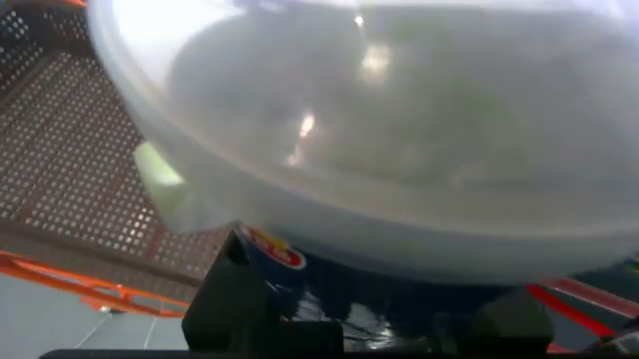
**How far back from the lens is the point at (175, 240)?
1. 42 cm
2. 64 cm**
1.

